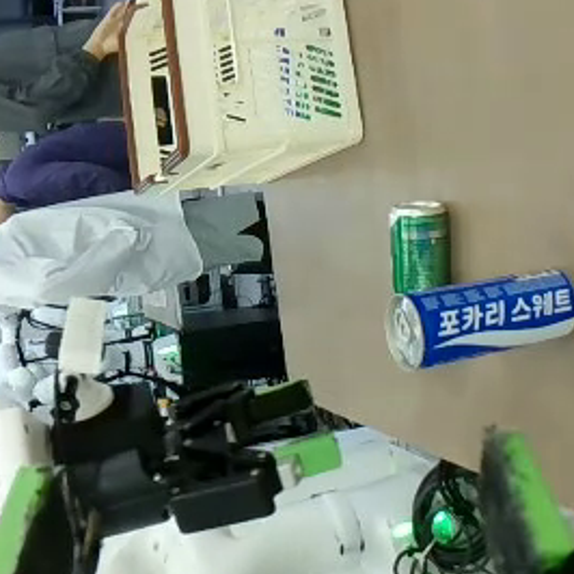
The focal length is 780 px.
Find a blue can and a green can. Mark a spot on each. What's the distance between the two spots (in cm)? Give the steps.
Blue can: pixel (484, 316), depth ≈ 50.4 cm
Green can: pixel (421, 247), depth ≈ 66.9 cm
Offset in the image plane ≈ 4.8 cm
Depth offset = 66.9 - 50.4 = 16.5 cm
Distance = √(offset in the image plane² + depth offset²) = √(4.8² + 16.5²) = 17.2 cm
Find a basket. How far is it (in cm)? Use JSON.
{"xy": [240, 50], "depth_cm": 79.2}
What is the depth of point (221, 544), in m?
0.925
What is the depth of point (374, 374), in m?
0.884
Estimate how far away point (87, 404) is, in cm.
46.2
